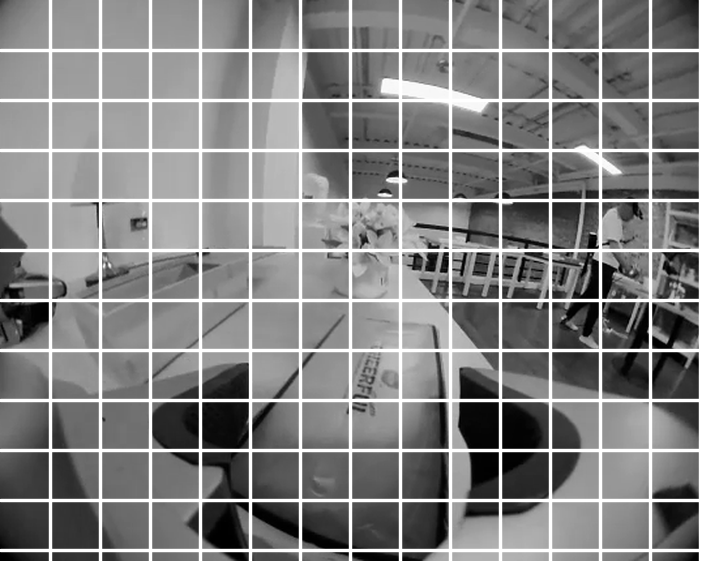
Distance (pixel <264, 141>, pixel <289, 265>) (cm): 83
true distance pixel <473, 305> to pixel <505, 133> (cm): 285
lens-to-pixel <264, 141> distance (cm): 90
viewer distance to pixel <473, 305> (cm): 234
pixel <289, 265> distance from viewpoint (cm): 62
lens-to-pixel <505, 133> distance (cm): 220
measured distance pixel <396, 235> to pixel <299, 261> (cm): 44
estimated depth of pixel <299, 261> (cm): 69
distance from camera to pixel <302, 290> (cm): 42
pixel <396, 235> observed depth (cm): 33
